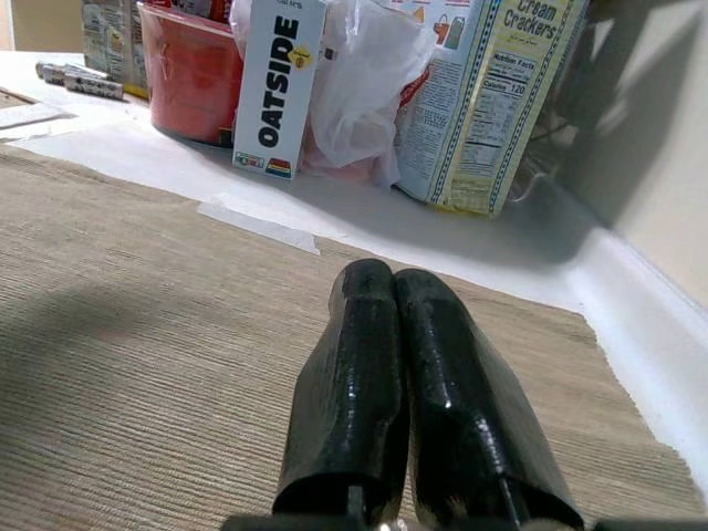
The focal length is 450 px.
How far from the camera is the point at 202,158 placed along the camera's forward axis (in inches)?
12.18

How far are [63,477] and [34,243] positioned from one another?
10.8 cm

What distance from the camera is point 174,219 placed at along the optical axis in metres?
0.216

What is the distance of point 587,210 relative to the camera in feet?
1.012

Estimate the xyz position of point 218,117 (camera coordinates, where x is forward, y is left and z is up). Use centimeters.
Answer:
(32.7, 10.0, 10.5)

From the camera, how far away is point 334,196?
1.000 feet

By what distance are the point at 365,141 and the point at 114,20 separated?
28.1 centimetres

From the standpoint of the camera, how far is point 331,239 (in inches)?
9.48

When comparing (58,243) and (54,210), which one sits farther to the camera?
(54,210)

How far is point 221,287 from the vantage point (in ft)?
0.574

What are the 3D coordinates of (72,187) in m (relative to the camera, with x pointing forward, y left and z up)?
(0.219, 0.140, 0.036)

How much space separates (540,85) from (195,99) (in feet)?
0.802

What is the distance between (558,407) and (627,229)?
15.1 cm

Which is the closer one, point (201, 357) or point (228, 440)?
point (228, 440)

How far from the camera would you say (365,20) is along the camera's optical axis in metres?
0.267

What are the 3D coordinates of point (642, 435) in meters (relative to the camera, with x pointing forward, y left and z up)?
(0.156, -0.102, -0.062)

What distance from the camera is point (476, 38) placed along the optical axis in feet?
0.915

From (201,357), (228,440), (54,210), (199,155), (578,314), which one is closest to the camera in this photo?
(228,440)

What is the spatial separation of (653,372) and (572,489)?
3.32 inches

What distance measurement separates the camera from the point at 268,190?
28.4cm

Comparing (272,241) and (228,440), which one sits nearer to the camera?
(228,440)

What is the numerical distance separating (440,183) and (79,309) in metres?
0.242

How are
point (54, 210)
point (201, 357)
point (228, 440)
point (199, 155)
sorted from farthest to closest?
point (199, 155)
point (54, 210)
point (201, 357)
point (228, 440)
